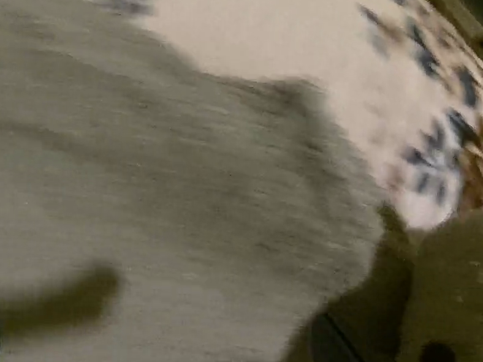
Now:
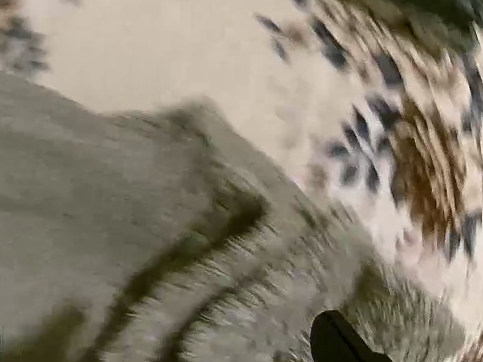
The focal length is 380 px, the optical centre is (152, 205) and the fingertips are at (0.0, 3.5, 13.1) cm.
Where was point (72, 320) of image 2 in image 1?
[123, 284]
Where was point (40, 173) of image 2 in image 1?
[123, 123]
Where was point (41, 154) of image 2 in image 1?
[128, 103]
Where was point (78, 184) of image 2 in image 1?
[164, 141]
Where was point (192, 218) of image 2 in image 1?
[278, 197]
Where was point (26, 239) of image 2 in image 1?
[90, 191]
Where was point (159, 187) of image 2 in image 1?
[252, 159]
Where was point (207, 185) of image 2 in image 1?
[299, 166]
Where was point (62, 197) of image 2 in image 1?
[143, 153]
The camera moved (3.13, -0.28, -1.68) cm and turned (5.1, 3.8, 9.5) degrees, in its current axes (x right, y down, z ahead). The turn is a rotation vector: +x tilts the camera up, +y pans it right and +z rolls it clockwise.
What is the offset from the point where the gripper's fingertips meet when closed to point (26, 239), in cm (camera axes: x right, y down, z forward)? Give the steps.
Match in image 1: (90, 191)
Lens distortion: too large to triangulate
Depth by eye ≈ 19.8 cm
Right of the camera ≈ -6.8 cm
Down from the camera ≈ 1.9 cm
Offset = (right, down, depth) - fingertips = (-6.8, 1.9, 19.8) - (0.0, 3.5, 13.1) = (-6.8, -1.6, 6.7) cm
Is that point where the fingertips would close? no
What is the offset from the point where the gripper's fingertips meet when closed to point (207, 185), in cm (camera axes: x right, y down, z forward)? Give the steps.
Match in image 1: (299, 166)
Lens distortion: too large to triangulate
Depth by eye ≈ 20.9 cm
Right of the camera = (x - centre x) * depth / focal length = (207 - 152) * 20.9 / 380 = 3.0 cm
Down from the camera = (y - centre y) * depth / focal length = (185 - 205) * 20.9 / 380 = -1.1 cm
Offset = (right, down, depth) - fingertips = (3.0, -1.1, 20.9) - (0.0, 3.5, 13.1) = (3.0, -4.6, 7.8) cm
Is that point where the fingertips would close? no
